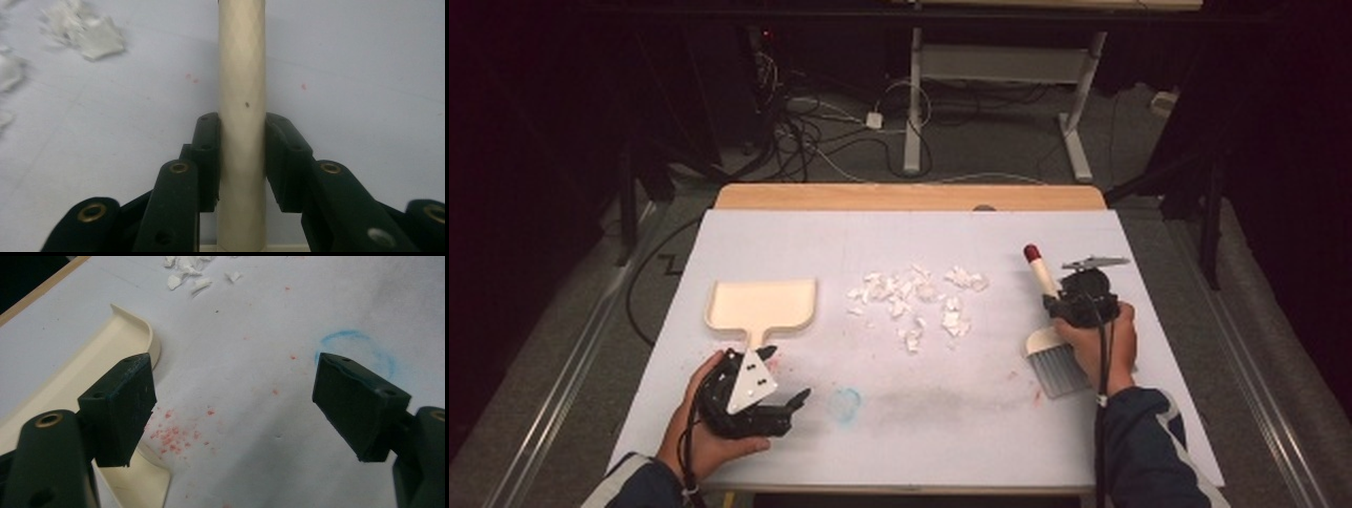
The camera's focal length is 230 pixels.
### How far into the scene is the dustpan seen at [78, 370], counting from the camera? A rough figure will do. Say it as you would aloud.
twenty-two centimetres

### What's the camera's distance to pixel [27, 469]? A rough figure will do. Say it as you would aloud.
five centimetres

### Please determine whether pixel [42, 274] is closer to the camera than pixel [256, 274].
no

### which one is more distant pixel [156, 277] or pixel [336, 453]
pixel [156, 277]

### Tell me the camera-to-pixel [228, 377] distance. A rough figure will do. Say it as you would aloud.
seventeen centimetres

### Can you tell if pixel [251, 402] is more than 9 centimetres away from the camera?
yes

